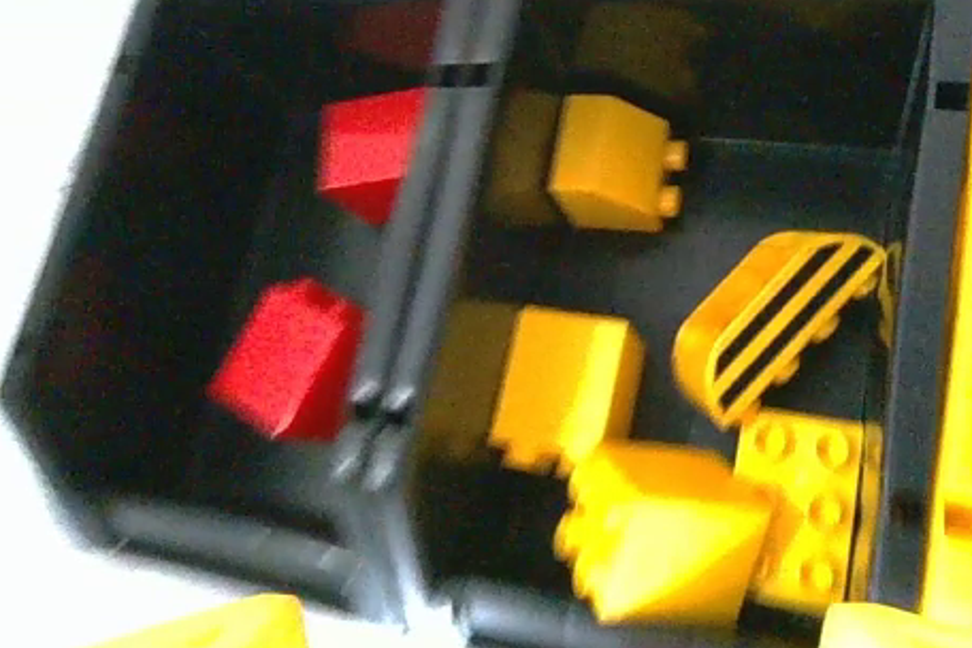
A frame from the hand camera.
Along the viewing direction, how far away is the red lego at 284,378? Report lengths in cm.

25

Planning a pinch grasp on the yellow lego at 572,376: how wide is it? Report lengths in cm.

4

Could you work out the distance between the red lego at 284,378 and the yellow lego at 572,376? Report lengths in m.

0.09

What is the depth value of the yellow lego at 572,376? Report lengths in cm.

23

